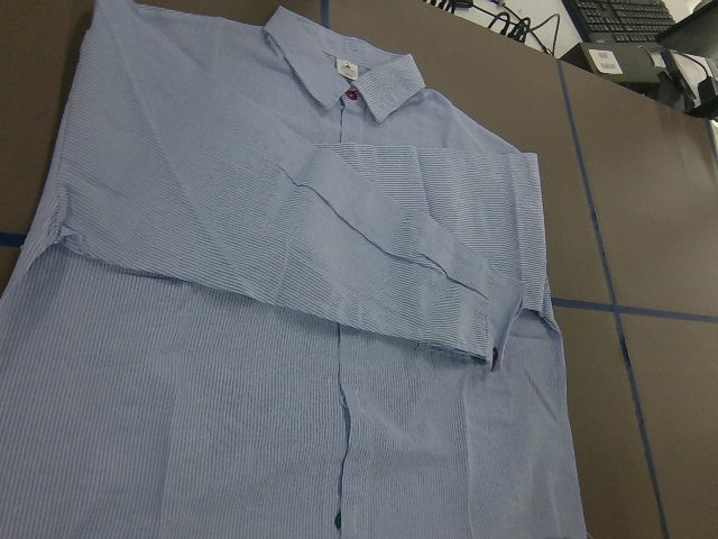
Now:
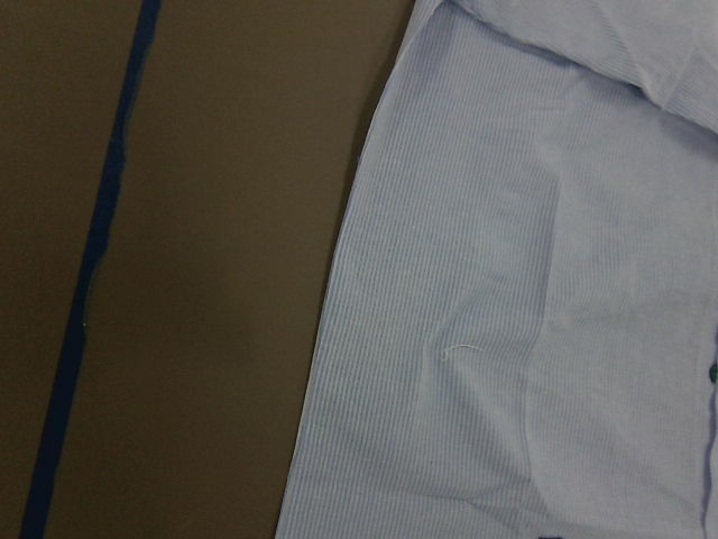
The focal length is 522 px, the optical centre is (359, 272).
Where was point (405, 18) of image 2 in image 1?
[14, 267]
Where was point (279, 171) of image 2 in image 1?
out of view
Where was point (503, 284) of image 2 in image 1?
[122, 494]
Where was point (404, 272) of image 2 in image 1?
[13, 509]
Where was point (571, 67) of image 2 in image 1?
[185, 284]
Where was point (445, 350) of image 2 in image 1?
out of view
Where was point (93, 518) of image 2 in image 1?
out of view
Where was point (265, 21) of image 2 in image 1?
out of view
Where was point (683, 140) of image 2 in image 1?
[295, 326]
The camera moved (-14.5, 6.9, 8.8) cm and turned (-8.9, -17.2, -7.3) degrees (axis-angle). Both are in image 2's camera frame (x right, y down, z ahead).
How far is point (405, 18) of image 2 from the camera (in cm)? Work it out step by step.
In image 1: (14, 267)
Lens distortion: small
Corrected for the turn = (14, 267) rotated by (8.9, 17.2, 7.3) degrees = (210, 161)
Parallax in x = 210 - 405 = -195 px
Pixels from centre = 210 - 359 = -149 px
Depth = (focal length · move right - pixels from centre · move ahead) / parallax = (522 · (-14.5) - (-149) · 8.8) / (-195) = (-7569 - (-1311.2)) / (-195) = -6257.8 / (-195) = 32.1 cm
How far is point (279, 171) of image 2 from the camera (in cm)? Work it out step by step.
In image 1: out of view, so can't triangulate
Estimated depth ≈ 28.7 cm
